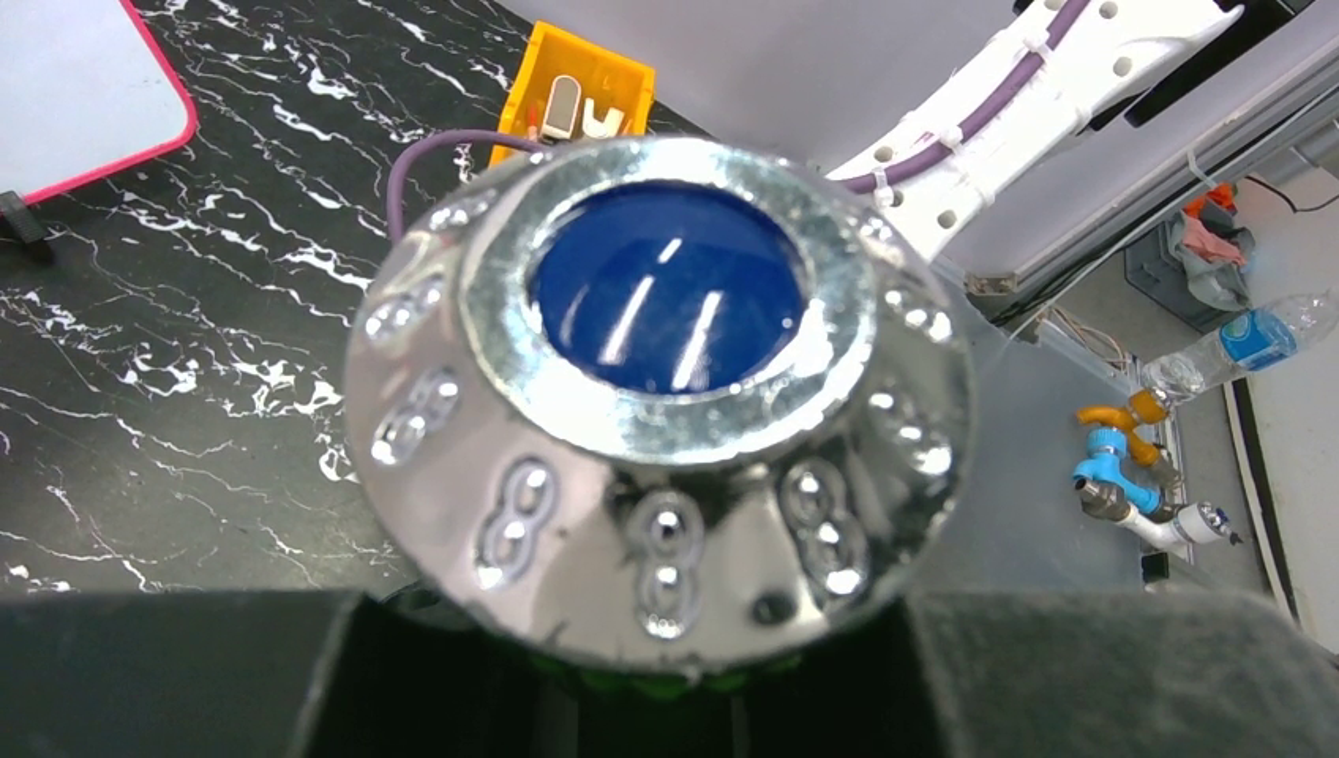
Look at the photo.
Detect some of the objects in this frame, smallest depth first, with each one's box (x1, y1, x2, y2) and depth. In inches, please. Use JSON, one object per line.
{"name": "white board", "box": [0, 0, 196, 204], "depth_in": 17.2}
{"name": "orange plastic bin", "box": [489, 22, 655, 166], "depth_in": 25.7}
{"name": "clear plastic bottle", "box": [1142, 291, 1339, 407], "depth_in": 29.9}
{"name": "white board", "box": [1238, 171, 1339, 652], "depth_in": 91.4}
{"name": "gray storage crate", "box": [1123, 221, 1240, 333], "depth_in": 101.1}

